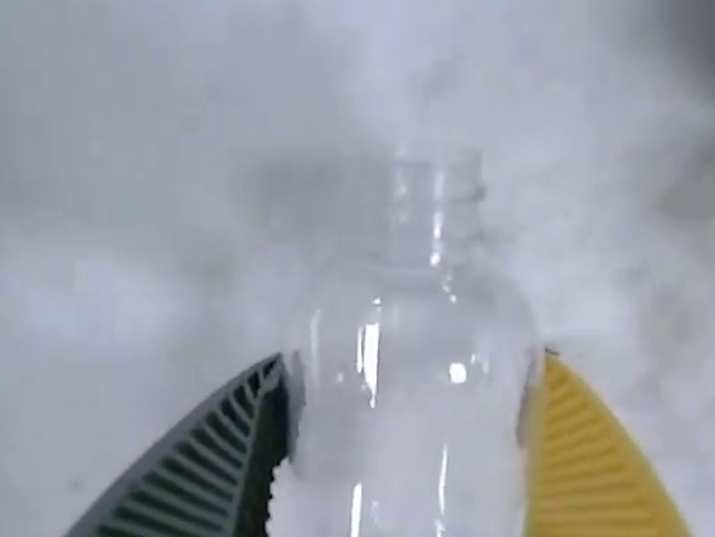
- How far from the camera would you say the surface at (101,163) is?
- That's 12.9 centimeters.
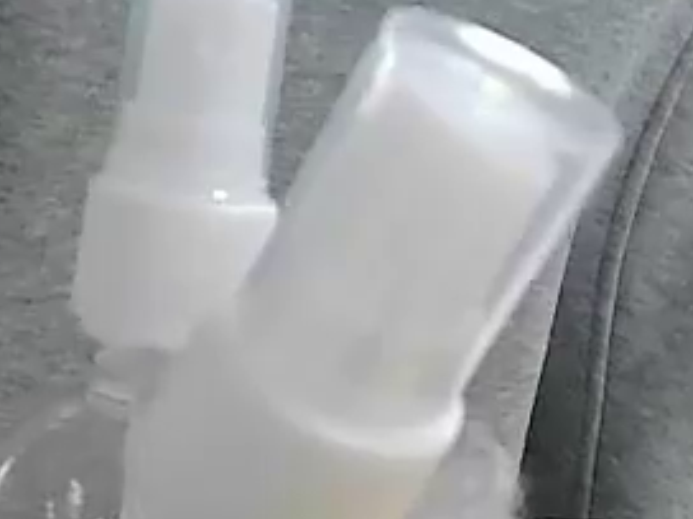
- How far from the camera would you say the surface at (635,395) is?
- That's 39.0 centimeters.
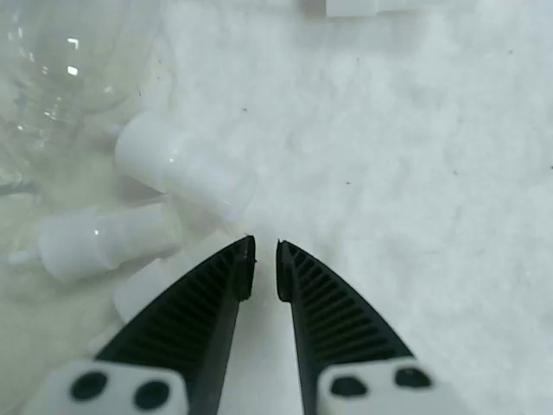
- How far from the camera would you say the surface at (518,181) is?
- That's 14.0 centimeters.
